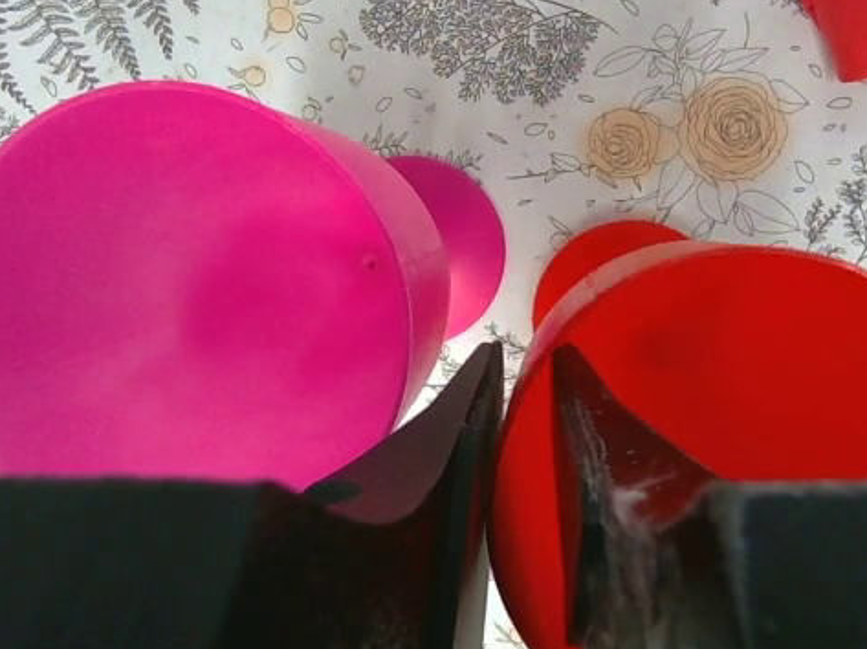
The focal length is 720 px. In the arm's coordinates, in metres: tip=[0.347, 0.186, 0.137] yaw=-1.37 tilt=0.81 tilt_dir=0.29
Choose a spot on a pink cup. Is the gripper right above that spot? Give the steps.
Pink cup: at (191, 285)
Spot straight below the gripper: (563, 294)
Gap right in the picture ≈ -0.088 m
Gap up in the picture ≈ 0.012 m
Picture right, in the arm's axes = (cos(yaw), sin(yaw)) = (cos(-1.37), sin(-1.37)) = (0.199, -0.980)
Picture up, in the arm's axes = (-sin(yaw), cos(yaw)) = (0.980, 0.199)
Move = gap right · picture right + gap up · picture up = -0.088 · (0.199, -0.980) + 0.012 · (0.980, 0.199) = (-0.006, 0.089) m
Target = tip + move = (0.347, 0.186) + (-0.006, 0.089) = (0.341, 0.275) m
Distance to move = √((-0.006)² + 0.089²) = 0.089 m
Lined up (within 0.02 m)? 0.089 ≥ 0.02, so no
